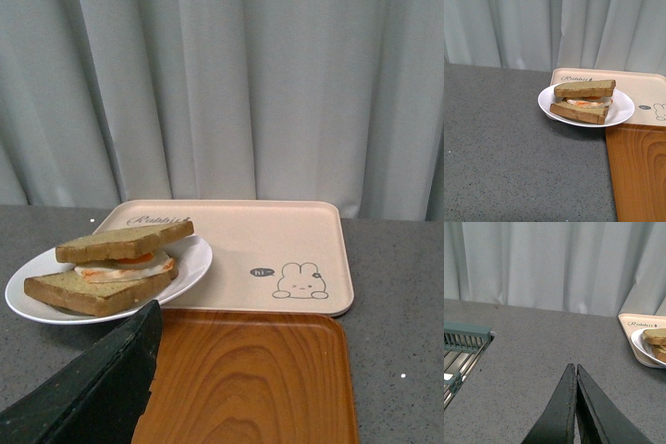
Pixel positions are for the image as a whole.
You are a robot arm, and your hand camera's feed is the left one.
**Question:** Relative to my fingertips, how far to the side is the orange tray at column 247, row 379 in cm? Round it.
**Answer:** left 4

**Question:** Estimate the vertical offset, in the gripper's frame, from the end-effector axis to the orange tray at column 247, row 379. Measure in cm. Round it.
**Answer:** down 23

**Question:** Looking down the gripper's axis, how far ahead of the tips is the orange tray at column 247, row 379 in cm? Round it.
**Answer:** 15

